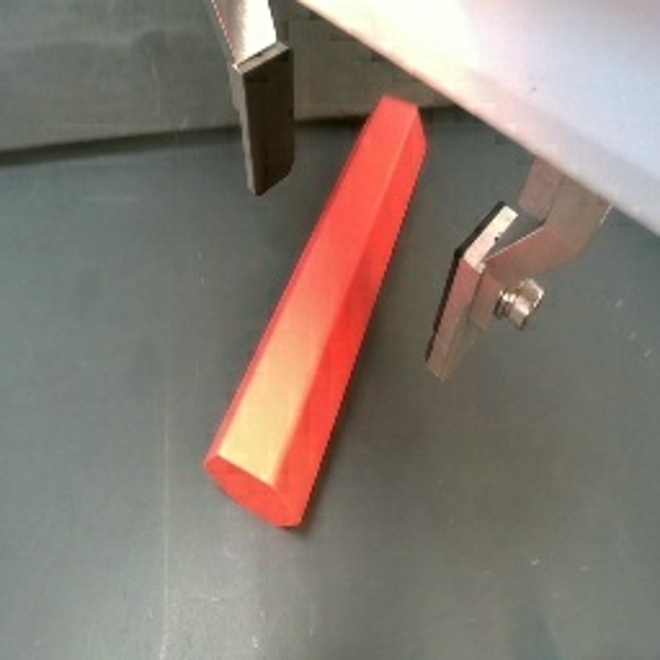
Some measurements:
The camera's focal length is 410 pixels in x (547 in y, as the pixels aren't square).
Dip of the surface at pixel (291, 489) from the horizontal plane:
66°
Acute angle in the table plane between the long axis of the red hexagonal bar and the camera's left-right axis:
67°
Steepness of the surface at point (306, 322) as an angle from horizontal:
1°
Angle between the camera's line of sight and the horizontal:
53°
